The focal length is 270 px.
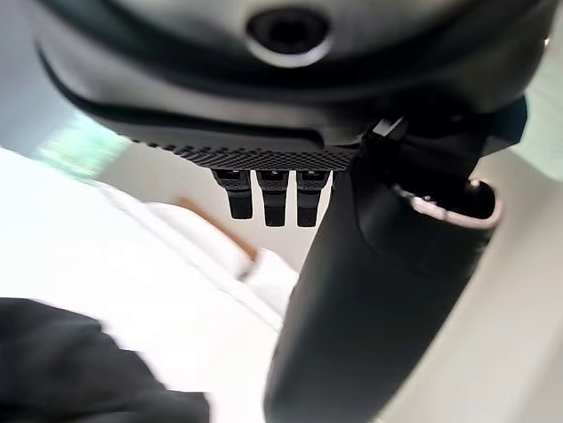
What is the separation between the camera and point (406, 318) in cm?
5.9

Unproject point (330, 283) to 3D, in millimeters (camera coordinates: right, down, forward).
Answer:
(12, 18, 66)

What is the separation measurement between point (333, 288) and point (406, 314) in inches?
0.67

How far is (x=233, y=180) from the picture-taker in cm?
14.9

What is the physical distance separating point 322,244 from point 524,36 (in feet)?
0.18

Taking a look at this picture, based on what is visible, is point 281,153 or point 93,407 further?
point 93,407

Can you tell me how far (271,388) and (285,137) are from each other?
0.07 meters

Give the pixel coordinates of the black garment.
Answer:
(66, 362)

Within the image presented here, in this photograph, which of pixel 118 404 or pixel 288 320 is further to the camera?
pixel 118 404

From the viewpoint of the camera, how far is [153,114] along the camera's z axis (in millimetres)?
63

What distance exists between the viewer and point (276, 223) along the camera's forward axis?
0.21m

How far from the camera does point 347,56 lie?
4.9 cm

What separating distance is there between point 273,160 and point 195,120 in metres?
0.03

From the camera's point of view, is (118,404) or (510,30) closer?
(510,30)

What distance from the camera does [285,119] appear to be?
0.201 feet

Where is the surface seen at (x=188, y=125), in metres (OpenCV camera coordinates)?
(-0.022, -0.020, 0.065)

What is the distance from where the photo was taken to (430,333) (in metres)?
0.06

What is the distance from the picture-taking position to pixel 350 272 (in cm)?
6.1
